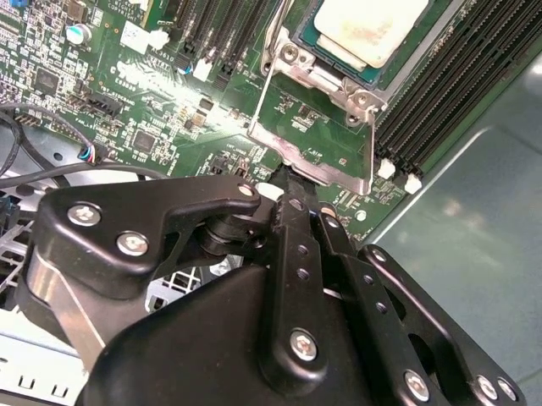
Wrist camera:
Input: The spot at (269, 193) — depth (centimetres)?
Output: Roughly 13.3 cm.
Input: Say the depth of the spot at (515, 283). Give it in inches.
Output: Roughly 5.4 in.
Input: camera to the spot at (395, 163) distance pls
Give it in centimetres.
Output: Roughly 19.5 cm.
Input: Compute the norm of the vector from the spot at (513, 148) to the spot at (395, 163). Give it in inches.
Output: Roughly 2.2 in.
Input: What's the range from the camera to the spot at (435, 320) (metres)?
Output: Roughly 0.097 m.
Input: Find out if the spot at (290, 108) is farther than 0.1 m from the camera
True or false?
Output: True.
